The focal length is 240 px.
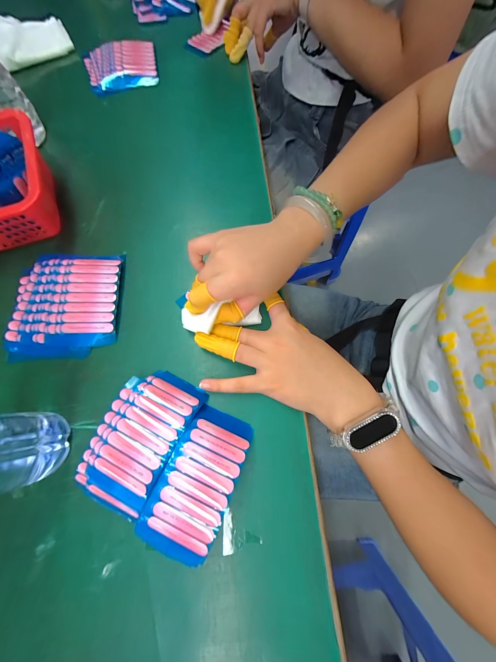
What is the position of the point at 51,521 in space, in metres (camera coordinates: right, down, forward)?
(-0.179, 0.174, 0.215)

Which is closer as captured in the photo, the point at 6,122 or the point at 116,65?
the point at 6,122

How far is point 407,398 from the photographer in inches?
12.36

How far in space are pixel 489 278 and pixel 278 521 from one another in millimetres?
272

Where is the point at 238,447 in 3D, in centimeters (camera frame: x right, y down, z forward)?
(-0.8, 10.3, 20.8)

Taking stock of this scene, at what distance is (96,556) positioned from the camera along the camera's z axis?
21.0cm

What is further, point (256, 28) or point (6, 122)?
point (256, 28)

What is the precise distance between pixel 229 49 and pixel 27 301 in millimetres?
518

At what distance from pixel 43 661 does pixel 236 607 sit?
0.516ft

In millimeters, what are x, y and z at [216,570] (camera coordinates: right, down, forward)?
(-27, 205, 203)

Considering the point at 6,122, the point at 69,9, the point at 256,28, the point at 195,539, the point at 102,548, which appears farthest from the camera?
the point at 69,9

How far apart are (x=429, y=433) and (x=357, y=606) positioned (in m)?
1.022

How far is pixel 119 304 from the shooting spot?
27.2cm

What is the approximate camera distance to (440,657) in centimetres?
48.6

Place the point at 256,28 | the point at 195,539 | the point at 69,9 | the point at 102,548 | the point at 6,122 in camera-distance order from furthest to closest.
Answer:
the point at 69,9 > the point at 256,28 > the point at 6,122 > the point at 102,548 > the point at 195,539

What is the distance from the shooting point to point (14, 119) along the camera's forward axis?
279 millimetres

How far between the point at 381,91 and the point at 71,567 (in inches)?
31.95

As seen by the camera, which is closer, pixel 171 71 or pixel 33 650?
pixel 33 650

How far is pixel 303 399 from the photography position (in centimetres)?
22.0

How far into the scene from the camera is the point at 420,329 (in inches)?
12.35

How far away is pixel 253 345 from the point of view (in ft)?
0.786

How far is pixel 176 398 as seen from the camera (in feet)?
0.737

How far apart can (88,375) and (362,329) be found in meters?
0.423
